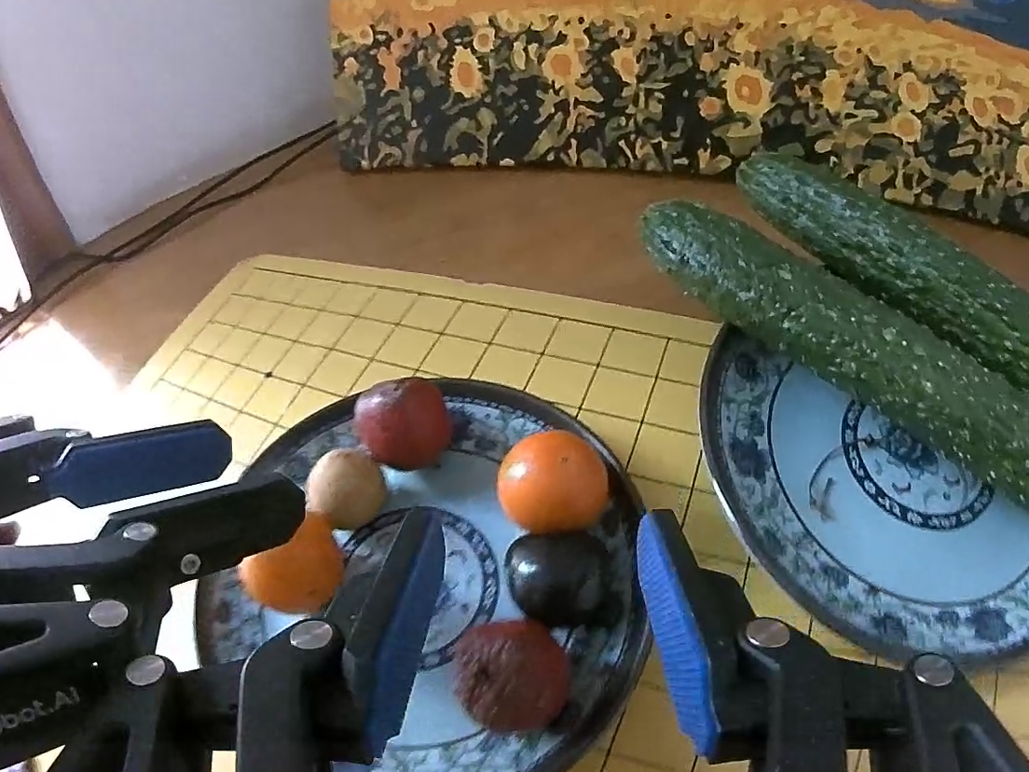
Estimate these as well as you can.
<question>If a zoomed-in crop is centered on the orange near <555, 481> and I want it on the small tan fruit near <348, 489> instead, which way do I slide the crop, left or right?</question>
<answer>left</answer>
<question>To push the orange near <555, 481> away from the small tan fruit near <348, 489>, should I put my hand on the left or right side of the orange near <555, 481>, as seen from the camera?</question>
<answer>left</answer>
